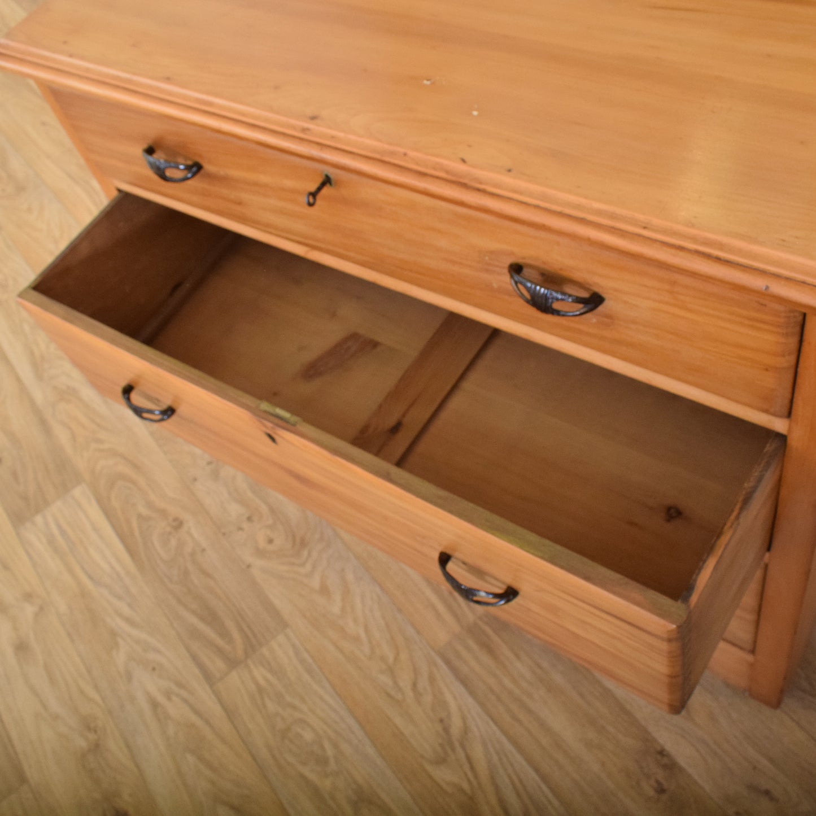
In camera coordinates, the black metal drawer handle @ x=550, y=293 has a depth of 4.1 feet.
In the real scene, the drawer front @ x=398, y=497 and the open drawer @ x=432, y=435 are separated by 0.8 feet, point to point.
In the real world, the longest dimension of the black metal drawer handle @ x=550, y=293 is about 0.3 feet.
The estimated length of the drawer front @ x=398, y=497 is 2.8 feet.
